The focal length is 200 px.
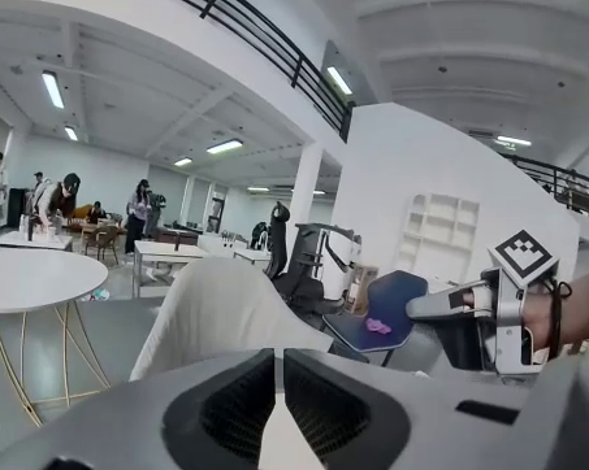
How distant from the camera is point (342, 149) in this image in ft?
11.620

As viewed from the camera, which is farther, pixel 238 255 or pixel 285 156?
pixel 285 156

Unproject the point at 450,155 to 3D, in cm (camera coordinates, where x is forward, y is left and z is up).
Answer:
(252.1, -237.3, 124.9)

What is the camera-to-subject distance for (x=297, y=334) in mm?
509

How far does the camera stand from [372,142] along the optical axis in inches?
130.77

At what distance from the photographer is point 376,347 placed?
0.903m

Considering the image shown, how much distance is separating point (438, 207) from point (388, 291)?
6.999ft

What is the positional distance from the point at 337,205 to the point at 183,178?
4412mm

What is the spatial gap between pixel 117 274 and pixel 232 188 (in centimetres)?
364.9

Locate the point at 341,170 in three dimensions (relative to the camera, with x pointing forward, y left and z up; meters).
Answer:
(3.945, -0.961, 1.322)

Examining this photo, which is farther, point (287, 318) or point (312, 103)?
point (312, 103)

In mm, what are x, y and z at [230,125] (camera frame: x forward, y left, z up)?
(3295, 1133, 2048)

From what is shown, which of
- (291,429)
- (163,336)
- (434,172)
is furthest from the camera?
(434,172)

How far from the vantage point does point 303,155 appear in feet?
10.010

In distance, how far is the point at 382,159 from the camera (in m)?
3.178

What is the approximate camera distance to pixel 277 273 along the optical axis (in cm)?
172.4

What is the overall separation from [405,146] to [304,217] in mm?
2080

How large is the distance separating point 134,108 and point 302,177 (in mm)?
3307

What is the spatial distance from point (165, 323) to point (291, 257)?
2.043 metres

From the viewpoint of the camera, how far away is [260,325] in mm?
512

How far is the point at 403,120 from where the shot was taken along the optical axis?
3.022 m

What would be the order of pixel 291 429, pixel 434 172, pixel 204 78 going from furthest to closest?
1. pixel 434 172
2. pixel 204 78
3. pixel 291 429

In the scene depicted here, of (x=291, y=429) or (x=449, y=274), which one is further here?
(x=449, y=274)
